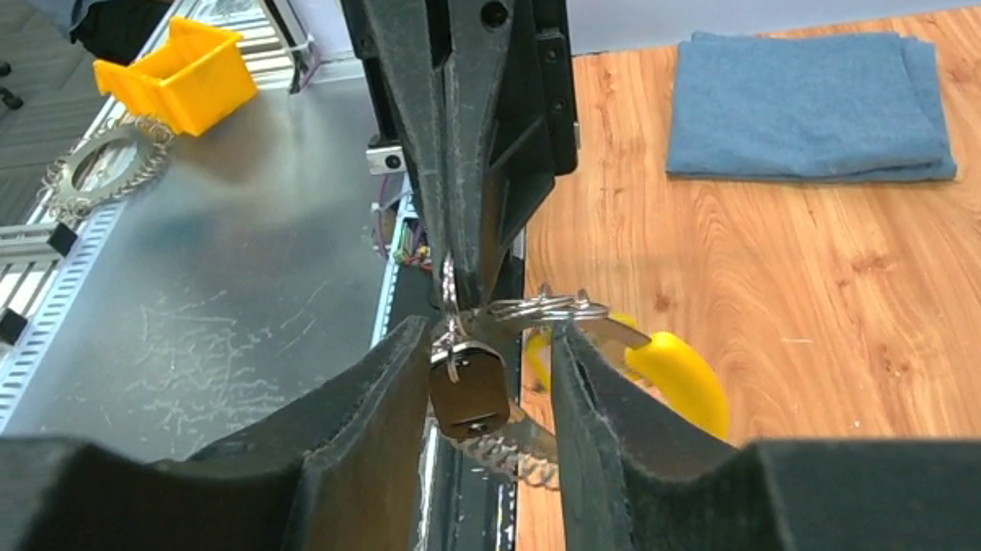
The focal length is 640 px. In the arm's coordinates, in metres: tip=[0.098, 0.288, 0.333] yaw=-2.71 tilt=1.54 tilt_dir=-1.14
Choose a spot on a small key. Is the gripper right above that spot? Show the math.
Small key: pixel (473, 408)
Going straight down, the gripper lands at: (497, 356)
Gap right in the image ≈ -0.008 m
Gap up in the image ≈ -0.008 m
Image right, in the arm's axes = (cos(yaw), sin(yaw)) = (cos(-2.71), sin(-2.71)) = (-0.908, -0.418)
Image up, in the arm's axes = (-sin(yaw), cos(yaw)) = (0.418, -0.908)
Move = gap right × image right + gap up × image up = -0.008 × (-0.908, -0.418) + (-0.008) × (0.418, -0.908) = (0.004, 0.011) m
Goal = tip + move = (0.098, 0.288) + (0.004, 0.011) = (0.102, 0.299) m
Distance to move = √(0.004² + 0.011²) = 0.012 m
Lined up (within 0.02 m)? 0.012 < 0.02, so yes
